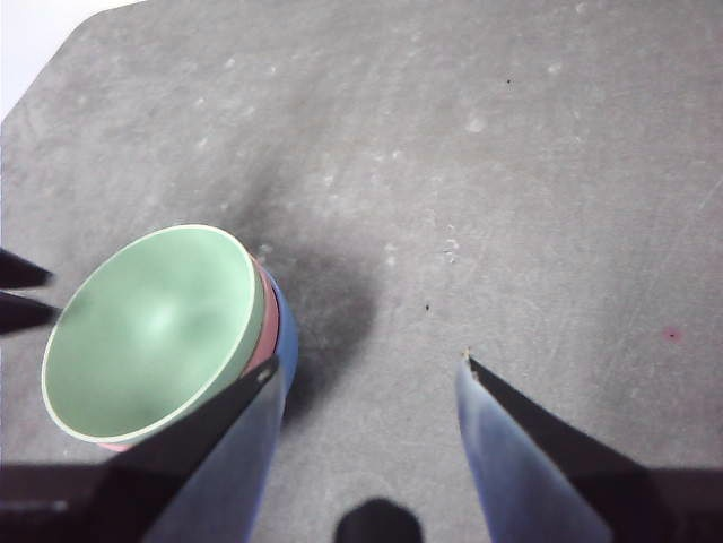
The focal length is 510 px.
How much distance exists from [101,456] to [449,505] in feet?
0.94

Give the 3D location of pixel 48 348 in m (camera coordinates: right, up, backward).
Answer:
(-0.207, -0.051, -0.328)

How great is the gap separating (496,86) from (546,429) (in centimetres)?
44.7

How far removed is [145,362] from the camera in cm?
38.2

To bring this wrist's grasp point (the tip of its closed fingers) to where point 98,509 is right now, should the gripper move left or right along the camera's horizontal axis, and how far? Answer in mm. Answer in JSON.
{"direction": "left", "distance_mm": 29}

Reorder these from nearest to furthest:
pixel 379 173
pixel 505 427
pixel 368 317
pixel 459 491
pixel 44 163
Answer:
pixel 505 427 → pixel 459 491 → pixel 368 317 → pixel 379 173 → pixel 44 163

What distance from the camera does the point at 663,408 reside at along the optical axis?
30.0 cm

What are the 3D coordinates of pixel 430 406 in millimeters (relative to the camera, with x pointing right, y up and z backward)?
(41, -93, -347)

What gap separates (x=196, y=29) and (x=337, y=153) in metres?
0.40

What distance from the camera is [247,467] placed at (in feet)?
0.31

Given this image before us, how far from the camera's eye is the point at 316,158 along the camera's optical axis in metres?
0.51

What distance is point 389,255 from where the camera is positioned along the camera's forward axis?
0.42m

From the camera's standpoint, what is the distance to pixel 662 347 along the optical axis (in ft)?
1.04

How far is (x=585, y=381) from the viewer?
32.1 cm

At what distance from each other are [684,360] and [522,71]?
0.30m

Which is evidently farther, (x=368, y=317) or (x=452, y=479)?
(x=368, y=317)

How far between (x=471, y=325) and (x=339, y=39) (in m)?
0.41

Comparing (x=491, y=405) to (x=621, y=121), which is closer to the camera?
(x=491, y=405)

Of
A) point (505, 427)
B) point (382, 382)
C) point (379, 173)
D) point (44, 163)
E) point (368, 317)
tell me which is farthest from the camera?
point (44, 163)

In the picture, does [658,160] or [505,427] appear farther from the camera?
[658,160]

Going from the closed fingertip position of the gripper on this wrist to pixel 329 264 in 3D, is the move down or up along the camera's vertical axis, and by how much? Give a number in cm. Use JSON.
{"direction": "up", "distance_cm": 3.1}

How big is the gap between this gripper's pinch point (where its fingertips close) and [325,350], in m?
0.27

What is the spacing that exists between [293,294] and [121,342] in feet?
0.44

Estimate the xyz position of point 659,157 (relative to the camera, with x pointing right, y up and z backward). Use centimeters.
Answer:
(21.7, 8.4, -38.5)

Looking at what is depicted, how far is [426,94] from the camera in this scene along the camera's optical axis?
50.8 cm

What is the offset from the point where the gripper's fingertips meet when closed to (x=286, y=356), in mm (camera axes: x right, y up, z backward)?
(-56, -32, -202)

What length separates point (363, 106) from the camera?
1.742 ft
